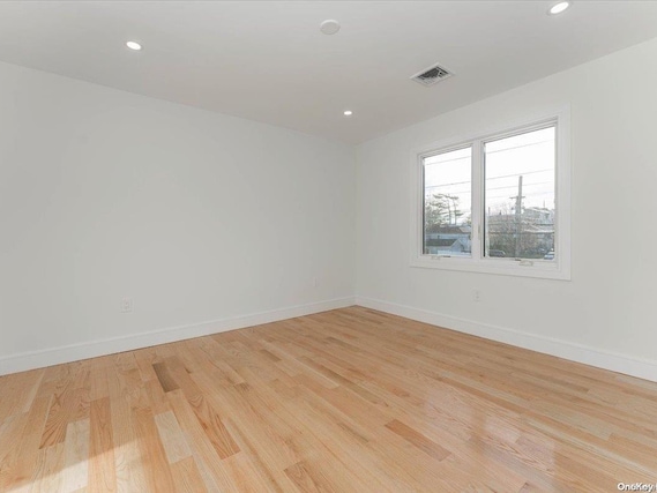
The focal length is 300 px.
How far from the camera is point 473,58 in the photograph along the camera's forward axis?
2.49 metres

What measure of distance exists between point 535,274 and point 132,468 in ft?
10.9

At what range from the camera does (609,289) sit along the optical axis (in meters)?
2.55

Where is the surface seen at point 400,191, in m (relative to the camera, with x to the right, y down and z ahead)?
(0.95, -0.75, 4.14)

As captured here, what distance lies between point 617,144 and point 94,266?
4.51 metres

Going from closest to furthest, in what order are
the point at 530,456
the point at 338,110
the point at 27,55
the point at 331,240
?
the point at 530,456
the point at 27,55
the point at 338,110
the point at 331,240

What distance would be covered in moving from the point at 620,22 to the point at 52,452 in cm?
425

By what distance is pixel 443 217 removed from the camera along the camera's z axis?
3807 mm

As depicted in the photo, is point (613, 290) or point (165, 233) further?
point (165, 233)

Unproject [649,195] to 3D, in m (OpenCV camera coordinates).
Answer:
(2.37, -0.38, 2.37)

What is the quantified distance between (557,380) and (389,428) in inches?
58.0

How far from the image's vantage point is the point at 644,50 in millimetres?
2368

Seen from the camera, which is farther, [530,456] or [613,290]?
[613,290]

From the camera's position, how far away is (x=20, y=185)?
2.32 metres

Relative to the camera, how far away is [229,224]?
11.4 ft

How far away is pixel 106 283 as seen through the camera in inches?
106

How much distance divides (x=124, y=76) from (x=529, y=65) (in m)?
3.46

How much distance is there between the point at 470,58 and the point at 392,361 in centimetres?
257

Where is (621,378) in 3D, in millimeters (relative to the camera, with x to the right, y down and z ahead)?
(2174, 979, 2370)

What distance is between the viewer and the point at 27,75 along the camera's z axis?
7.72 feet

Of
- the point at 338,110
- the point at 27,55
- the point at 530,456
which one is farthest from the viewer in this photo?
the point at 338,110

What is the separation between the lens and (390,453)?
1.51 metres

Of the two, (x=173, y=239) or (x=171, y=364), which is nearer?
(x=171, y=364)
